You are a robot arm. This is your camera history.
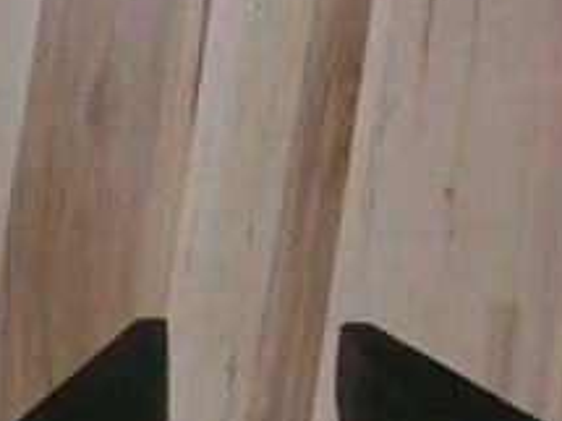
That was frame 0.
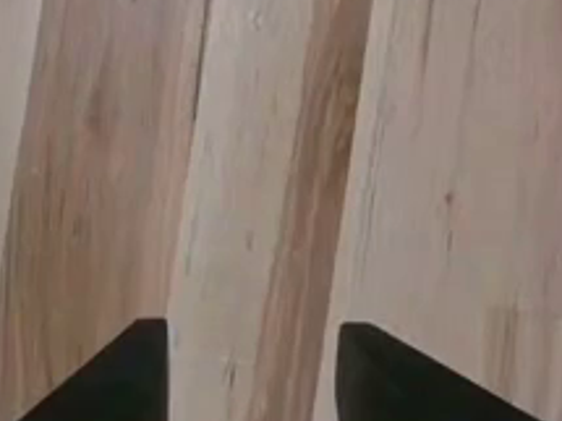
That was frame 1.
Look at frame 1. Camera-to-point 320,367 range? Somewhere near 231 millimeters.
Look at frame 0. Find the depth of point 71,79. Looks like 214 millimeters.
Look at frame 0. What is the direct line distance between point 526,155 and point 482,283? Roughly 39 millimeters.
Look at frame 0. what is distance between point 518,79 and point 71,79 126 millimeters or so.
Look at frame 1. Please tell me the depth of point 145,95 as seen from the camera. Maybe 219 millimeters.
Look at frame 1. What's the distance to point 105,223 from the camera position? Point 105,223 sits about 215 millimeters away.
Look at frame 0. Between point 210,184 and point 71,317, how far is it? Close to 50 millimeters.
